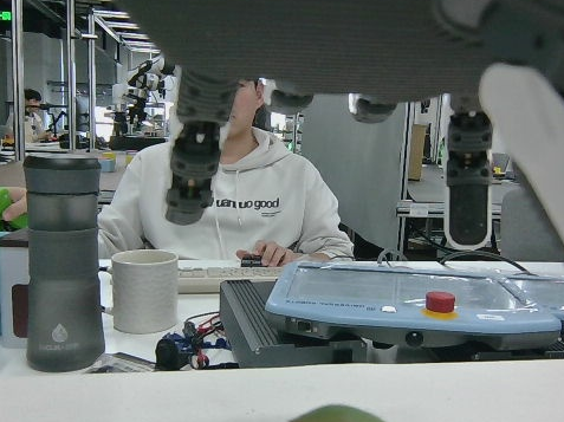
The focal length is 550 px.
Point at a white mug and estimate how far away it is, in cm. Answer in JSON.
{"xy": [146, 290], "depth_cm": 69.1}
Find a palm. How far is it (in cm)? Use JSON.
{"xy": [416, 5], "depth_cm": 8.1}
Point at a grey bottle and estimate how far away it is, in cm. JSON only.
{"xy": [63, 257], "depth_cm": 56.6}
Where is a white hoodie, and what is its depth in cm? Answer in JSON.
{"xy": [228, 206], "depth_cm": 133.0}
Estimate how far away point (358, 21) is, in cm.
8.5
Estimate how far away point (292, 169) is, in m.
1.416
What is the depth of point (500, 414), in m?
0.387
